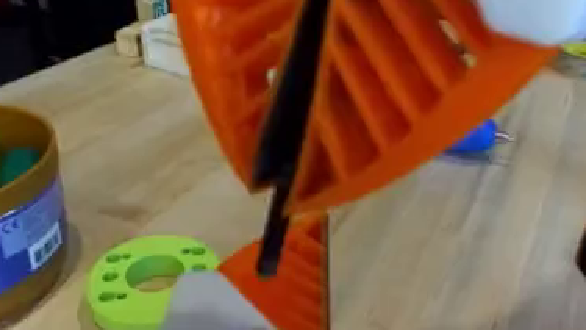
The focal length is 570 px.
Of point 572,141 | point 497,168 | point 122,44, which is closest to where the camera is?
point 497,168

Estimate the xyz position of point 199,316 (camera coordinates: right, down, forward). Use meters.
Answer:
(-0.019, 0.031, 0.116)

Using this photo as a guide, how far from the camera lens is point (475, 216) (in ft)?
1.581

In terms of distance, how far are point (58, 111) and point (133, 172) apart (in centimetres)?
16.2

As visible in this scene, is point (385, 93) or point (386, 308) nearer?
point (385, 93)

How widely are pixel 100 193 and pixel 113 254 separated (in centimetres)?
11.4

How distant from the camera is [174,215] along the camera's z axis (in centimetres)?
47.5

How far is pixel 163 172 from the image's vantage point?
1.738 ft

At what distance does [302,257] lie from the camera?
14.3 centimetres

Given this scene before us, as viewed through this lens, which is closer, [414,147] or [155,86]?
[414,147]

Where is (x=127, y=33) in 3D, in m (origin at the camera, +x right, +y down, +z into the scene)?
(-0.216, -0.171, 0.767)

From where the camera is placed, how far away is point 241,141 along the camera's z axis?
0.143 m

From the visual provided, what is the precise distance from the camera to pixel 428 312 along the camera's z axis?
1.261 ft

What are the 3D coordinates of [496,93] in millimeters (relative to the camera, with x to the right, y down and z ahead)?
(38, -13, 106)

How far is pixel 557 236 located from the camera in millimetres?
460

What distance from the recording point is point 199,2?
0.450ft

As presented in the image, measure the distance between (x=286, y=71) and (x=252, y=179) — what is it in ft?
0.092

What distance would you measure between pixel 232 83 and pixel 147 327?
0.250 m

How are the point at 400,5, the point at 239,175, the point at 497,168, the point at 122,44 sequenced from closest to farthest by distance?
the point at 400,5 → the point at 239,175 → the point at 497,168 → the point at 122,44

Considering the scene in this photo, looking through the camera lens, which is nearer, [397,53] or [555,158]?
[397,53]

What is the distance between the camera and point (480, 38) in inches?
4.07

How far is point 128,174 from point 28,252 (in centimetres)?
17.6

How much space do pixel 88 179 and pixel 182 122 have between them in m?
0.131
